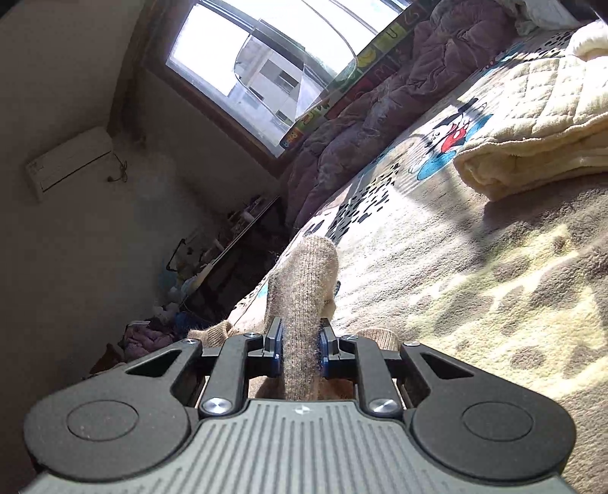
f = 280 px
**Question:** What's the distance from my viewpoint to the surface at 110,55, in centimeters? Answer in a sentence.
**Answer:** Measured from the camera, the surface at 110,55 is 137.7 cm away.

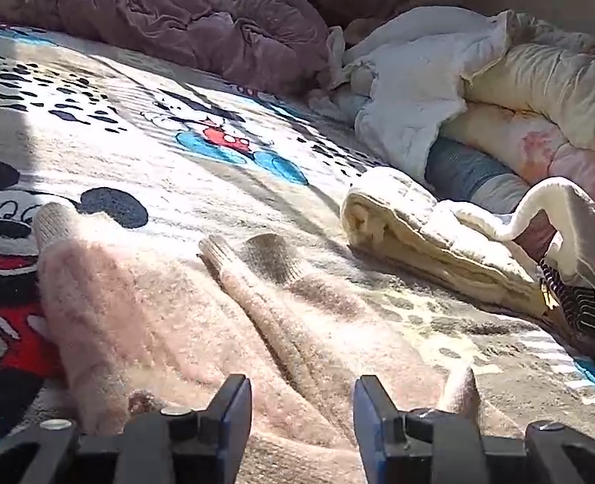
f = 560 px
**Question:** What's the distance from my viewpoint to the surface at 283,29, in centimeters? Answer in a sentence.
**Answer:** Measured from the camera, the surface at 283,29 is 141.4 cm away.

